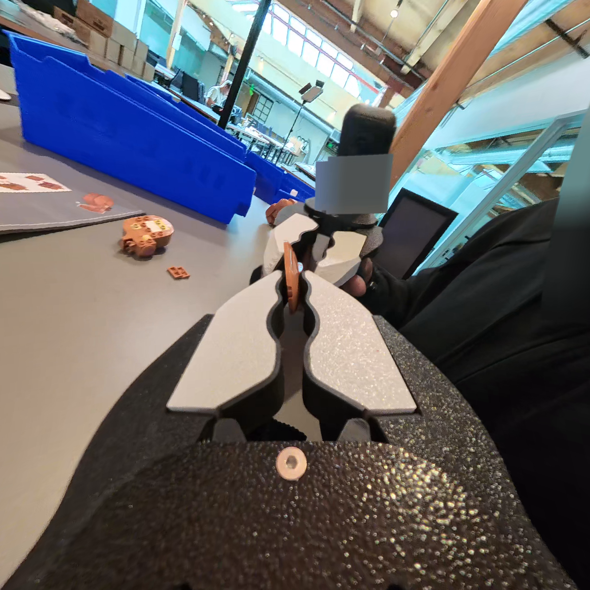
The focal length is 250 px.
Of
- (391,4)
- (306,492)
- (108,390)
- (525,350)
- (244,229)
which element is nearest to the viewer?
(306,492)

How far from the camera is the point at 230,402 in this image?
6.4 centimetres

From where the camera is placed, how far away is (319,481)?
4.6 cm

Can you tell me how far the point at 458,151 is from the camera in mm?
4603

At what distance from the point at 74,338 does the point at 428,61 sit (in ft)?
21.640

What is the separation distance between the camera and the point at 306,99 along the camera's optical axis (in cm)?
354.9

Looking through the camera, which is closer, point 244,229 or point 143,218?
point 143,218

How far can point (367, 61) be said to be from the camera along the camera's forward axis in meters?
4.969

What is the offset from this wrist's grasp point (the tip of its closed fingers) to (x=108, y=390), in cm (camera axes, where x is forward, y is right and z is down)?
(0.3, -10.9, 6.7)

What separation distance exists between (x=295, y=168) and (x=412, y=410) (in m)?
5.419

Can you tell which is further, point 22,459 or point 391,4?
point 391,4

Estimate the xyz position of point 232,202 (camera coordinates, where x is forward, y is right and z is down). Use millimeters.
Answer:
(408, -104, -152)

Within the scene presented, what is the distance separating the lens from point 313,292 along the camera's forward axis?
10.7cm

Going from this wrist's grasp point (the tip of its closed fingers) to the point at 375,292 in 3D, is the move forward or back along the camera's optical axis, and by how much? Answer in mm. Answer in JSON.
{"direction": "forward", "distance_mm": 229}

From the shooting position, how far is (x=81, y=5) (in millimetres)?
1931

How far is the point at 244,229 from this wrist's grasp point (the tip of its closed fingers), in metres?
0.356

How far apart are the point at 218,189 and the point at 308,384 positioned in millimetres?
391

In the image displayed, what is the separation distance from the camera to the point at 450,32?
3.690m

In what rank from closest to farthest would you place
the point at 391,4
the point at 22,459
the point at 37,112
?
the point at 22,459 → the point at 37,112 → the point at 391,4

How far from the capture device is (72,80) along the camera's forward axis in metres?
0.279

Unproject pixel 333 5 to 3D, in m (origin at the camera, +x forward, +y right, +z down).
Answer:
(4.240, 0.655, -4.961)

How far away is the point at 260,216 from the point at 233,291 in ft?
1.132

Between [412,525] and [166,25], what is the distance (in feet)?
25.288

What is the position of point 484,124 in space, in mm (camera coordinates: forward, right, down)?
(3537, 2703, -2435)

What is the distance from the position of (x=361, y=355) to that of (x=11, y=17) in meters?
2.363

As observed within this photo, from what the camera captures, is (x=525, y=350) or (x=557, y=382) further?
(x=525, y=350)

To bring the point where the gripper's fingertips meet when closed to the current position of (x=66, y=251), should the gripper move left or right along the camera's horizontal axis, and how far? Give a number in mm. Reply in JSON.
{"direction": "left", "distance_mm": 192}
